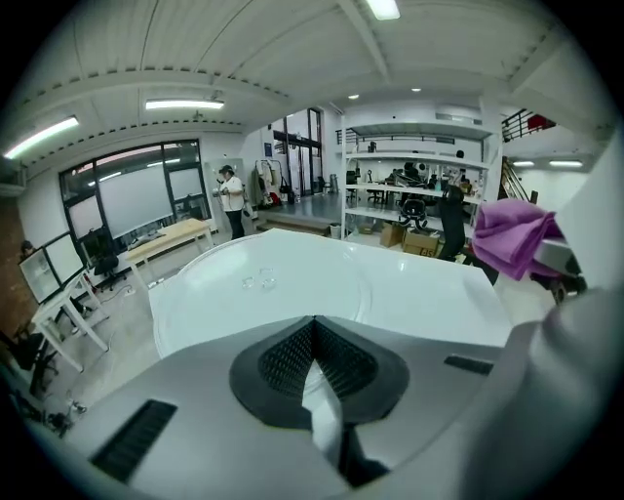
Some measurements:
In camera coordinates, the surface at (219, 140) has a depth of 3.1 metres.
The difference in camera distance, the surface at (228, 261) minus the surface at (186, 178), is -2.6 metres.
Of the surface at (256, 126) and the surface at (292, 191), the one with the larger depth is the surface at (292, 191).
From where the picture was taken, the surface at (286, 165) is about 5.2 metres away.
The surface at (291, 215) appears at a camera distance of 3.8 metres.
